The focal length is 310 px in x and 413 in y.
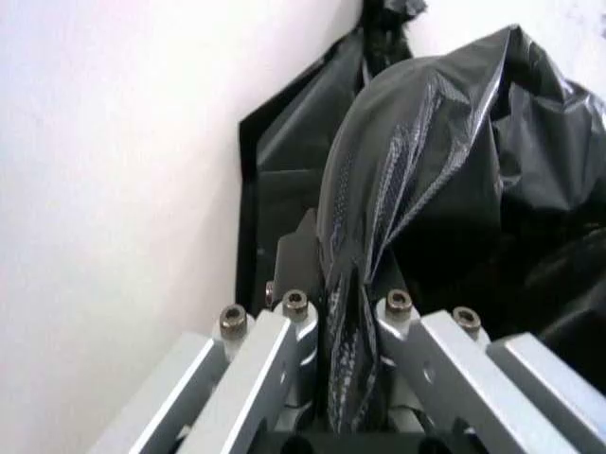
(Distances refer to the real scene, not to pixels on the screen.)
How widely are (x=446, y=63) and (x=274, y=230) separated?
0.221 m

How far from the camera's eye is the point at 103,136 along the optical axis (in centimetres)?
27.0

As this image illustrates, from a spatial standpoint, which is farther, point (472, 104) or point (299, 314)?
point (472, 104)

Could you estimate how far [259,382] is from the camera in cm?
6.7

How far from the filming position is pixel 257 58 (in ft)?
1.015

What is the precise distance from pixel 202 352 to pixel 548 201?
0.163 meters

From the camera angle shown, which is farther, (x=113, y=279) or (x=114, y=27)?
(x=113, y=279)

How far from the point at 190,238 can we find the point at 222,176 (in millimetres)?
60

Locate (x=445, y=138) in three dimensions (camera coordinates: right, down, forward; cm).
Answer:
(5.2, -2.4, 10.9)

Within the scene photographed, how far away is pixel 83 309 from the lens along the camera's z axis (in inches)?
11.81

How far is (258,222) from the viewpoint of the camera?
311mm

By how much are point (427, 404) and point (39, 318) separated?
13.67 inches

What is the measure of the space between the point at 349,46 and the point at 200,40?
6.05 inches

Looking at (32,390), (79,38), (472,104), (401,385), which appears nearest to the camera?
(401,385)

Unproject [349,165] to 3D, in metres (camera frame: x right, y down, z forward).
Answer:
(0.018, -0.017, 0.110)

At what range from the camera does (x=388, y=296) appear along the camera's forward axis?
9.0 cm

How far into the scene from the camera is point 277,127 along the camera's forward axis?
11.96 inches

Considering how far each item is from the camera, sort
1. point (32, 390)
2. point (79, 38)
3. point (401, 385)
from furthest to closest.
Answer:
point (32, 390), point (79, 38), point (401, 385)

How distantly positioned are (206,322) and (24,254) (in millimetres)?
175

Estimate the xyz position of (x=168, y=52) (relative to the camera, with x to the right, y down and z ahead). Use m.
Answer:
(-0.119, -0.119, 0.275)

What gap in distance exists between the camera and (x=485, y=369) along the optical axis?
0.065 metres

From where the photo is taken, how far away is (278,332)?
0.079m
